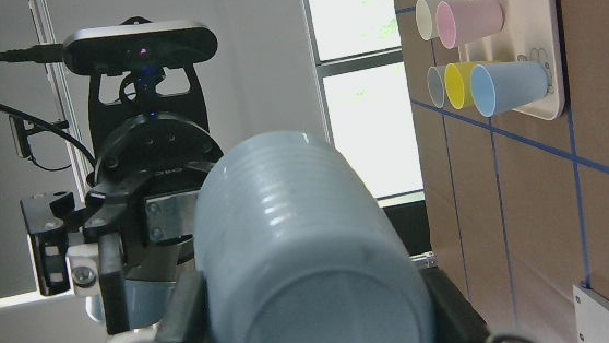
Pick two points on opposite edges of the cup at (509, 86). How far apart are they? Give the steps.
Physical size: about 6.4 cm
Edges: (507, 63), (512, 108)
Size in the image = sqrt((512 - 507)^2 + (108 - 63)^2) = 45 px
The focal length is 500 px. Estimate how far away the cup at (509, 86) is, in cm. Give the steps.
Depth = focal length * physical size / size in the image = 500 * 6.4 / 45 = 71.1 cm
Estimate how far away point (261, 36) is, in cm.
231.7
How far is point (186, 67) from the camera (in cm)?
30.3
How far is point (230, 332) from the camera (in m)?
0.119
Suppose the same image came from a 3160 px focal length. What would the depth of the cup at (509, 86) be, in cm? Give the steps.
Depth = focal length * physical size / size in the image = 3160 * 6.4 / 45 = 449.4 cm
